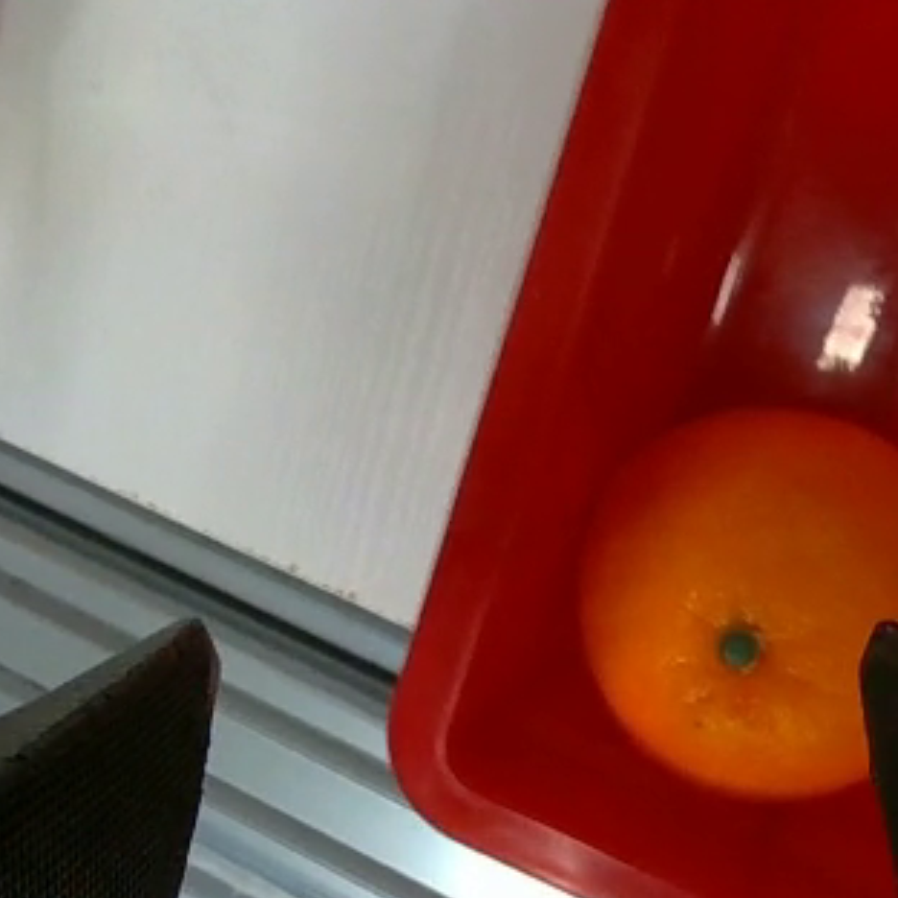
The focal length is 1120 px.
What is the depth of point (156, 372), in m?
0.321
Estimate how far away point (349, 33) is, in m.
0.287
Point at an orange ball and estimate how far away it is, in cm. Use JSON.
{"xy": [758, 542], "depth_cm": 21.3}
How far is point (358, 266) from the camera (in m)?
0.297
